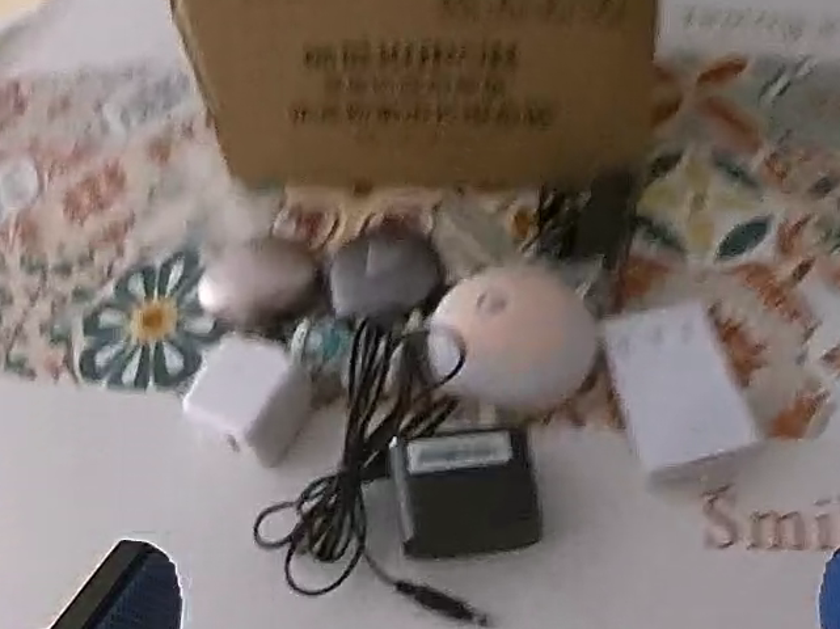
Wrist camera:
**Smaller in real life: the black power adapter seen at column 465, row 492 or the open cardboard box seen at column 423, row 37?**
black power adapter

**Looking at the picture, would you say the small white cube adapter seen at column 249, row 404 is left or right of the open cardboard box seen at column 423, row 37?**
left

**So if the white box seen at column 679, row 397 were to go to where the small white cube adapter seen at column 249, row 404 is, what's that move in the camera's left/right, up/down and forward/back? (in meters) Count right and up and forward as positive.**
(-0.176, -0.003, -0.002)

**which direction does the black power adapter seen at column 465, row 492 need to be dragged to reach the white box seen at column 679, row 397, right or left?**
right

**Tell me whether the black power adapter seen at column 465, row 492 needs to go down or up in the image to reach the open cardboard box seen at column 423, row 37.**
up

